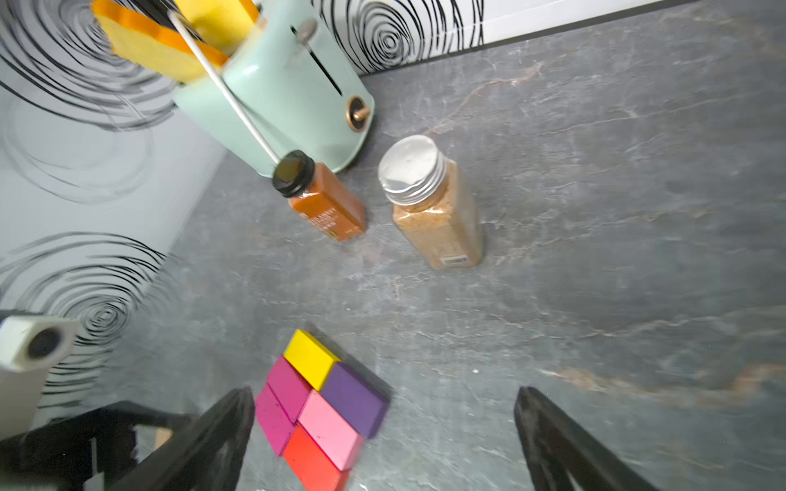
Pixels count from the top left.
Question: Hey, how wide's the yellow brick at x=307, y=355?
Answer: about 3.5 centimetres

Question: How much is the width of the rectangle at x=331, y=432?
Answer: about 3.1 centimetres

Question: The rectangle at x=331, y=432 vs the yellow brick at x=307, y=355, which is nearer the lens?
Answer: the rectangle

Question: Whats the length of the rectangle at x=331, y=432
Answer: about 6.3 centimetres

